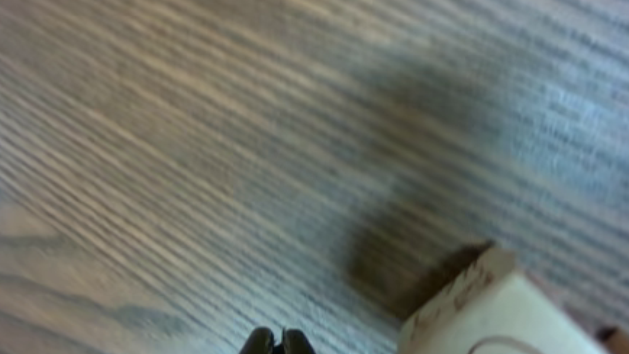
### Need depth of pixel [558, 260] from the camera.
About 10.9 cm.

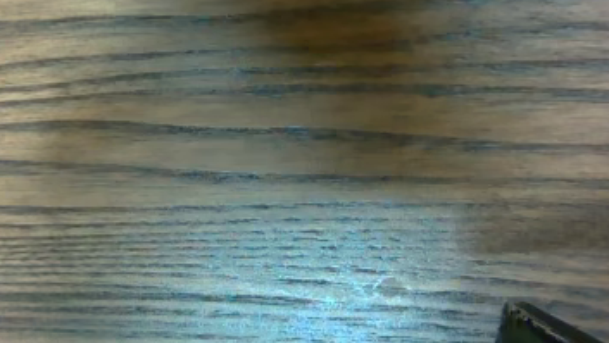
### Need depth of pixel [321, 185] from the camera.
About 11.6 cm.

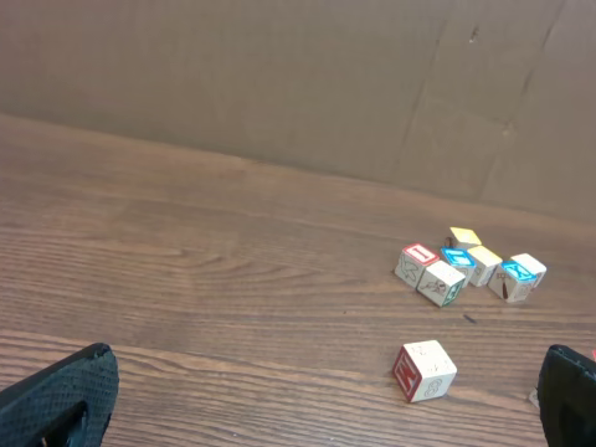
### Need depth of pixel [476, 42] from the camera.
About 52.0 cm.

